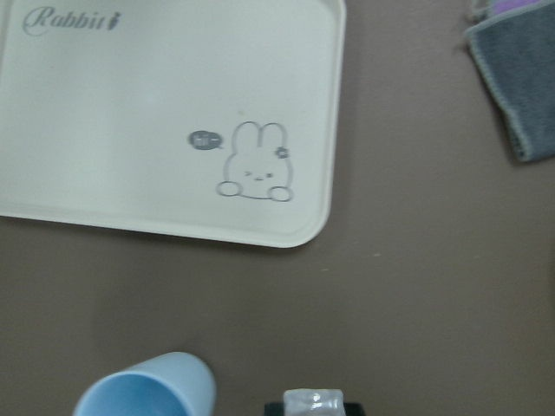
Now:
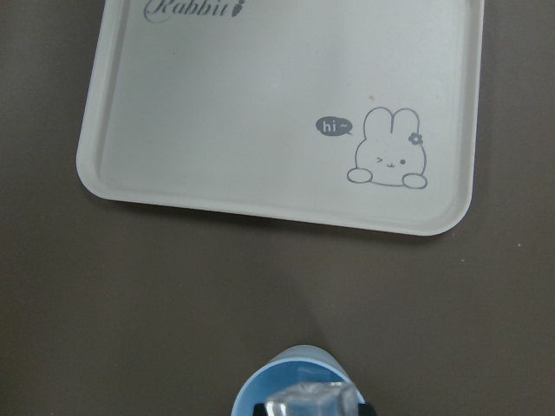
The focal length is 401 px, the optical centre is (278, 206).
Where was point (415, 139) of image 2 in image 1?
[282, 154]
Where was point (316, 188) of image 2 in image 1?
[188, 201]
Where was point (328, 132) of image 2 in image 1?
[199, 146]
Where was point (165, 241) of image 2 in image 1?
[45, 254]
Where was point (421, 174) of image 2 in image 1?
[287, 187]
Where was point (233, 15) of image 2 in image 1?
[110, 28]
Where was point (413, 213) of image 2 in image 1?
[278, 225]
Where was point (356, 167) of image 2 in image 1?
[226, 181]
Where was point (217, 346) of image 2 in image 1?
[94, 353]
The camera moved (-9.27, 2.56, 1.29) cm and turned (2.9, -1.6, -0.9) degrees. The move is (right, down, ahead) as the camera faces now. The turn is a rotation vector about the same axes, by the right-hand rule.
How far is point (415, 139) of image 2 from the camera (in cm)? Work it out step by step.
In image 1: (282, 154)
Lens distortion: small
With the camera's turn undone = (282, 154) rotated by (-2.9, 1.6, 0.9) degrees = (294, 175)
Parallax in x = 294 − 415 = -121 px
Pixels from centre = 294 − 278 = 16 px
Depth = (focal length × move right − pixels from centre × move ahead) ÷ parallax = (401 × (-9.27) − 16 × 1.29) ÷ (-121) = (-3717.27 − 20.64) ÷ (-121) = -3737.91 ÷ (-121) = 30.9 cm
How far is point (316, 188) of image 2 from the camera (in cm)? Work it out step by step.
In image 1: (188, 201)
Lens distortion: small
With the camera's turn undone = (188, 201) rotated by (-2.9, 1.6, 0.9) degrees = (200, 220)
Parallax in x = 200 − 316 = -116 px
Pixels from centre = 200 − 278 = -78 px
Depth = (focal length × move right − pixels from centre × move ahead) ÷ parallax = (401 × (-9.27) − (-78) × 1.29) ÷ (-116) = (-3717.27 − (-100.62)) ÷ (-116) = -3616.65 ÷ (-116) = 31.2 cm
